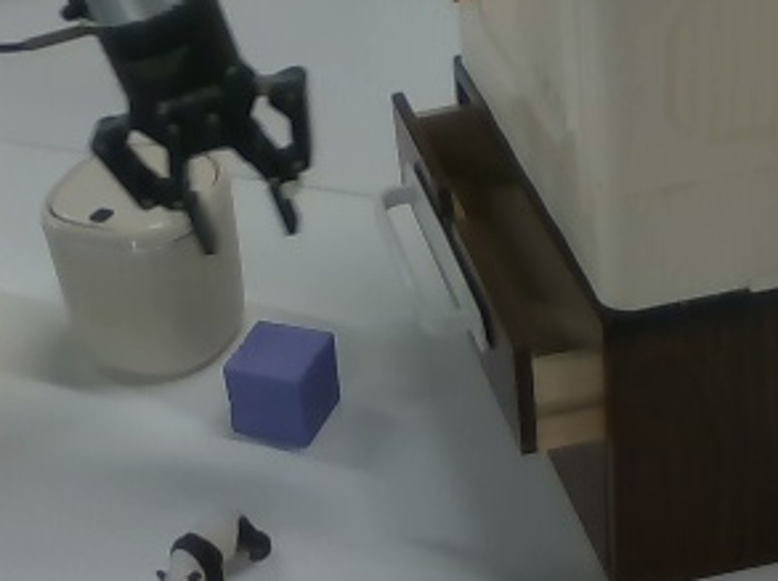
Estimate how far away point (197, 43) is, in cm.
91.2
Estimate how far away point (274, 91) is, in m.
0.95
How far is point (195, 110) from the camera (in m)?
0.96
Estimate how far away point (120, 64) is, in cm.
92.0
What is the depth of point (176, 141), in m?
0.96
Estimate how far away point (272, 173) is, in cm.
97.8
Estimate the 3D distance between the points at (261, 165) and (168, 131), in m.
0.06
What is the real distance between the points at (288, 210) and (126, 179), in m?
0.10
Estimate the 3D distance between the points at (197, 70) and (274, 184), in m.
0.10
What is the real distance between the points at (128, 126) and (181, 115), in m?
0.04
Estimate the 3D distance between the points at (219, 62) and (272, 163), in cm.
7.9
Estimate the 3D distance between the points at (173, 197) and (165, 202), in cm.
1.1
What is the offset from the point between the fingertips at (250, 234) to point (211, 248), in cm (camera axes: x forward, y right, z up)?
-0.3, -2.5, -0.8
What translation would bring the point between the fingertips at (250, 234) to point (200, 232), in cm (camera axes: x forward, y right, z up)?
-1.2, -3.1, 0.1
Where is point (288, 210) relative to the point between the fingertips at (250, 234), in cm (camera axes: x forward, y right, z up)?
-2.3, 2.3, 1.4
